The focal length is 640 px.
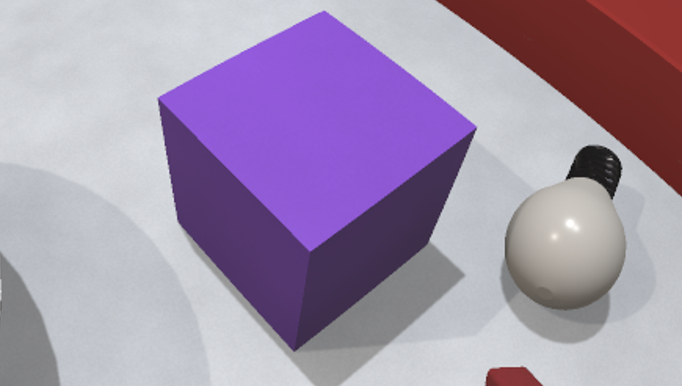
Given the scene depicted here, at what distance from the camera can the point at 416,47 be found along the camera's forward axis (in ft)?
0.817

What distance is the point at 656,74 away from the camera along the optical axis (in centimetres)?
20.5

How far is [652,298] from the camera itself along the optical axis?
7.61 inches

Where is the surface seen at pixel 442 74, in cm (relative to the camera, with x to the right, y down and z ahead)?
(4.0, -4.6, 24.2)

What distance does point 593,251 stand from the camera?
0.160 metres

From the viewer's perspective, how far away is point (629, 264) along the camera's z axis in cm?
20.0

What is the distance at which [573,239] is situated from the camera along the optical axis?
16.1 cm

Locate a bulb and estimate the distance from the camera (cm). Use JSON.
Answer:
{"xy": [569, 236], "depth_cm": 16.2}

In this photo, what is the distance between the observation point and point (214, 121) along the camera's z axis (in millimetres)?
143

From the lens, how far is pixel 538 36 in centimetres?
23.8

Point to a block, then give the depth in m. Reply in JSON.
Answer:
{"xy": [309, 170], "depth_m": 0.138}
